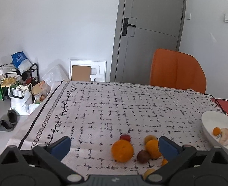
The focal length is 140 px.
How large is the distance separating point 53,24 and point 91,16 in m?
0.481

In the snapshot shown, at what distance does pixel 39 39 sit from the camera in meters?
1.528

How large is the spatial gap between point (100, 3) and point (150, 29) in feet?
2.282

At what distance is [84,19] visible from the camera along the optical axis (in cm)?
148.9

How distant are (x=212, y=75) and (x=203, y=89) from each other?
416 millimetres

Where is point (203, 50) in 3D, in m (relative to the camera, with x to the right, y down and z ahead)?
(0.940, -0.467, 1.184)

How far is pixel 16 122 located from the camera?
1.285 m

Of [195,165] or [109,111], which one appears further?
[109,111]

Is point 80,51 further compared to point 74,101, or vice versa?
point 80,51

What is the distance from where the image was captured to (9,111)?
128.9 cm

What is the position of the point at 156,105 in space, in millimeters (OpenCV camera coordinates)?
(143, 40, 445)

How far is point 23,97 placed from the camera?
1345 mm

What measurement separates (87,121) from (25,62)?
165.9 centimetres

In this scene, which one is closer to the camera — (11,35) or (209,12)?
(209,12)

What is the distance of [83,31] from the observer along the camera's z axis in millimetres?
1554

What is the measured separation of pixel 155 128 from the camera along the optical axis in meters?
0.337

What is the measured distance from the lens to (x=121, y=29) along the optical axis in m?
1.570
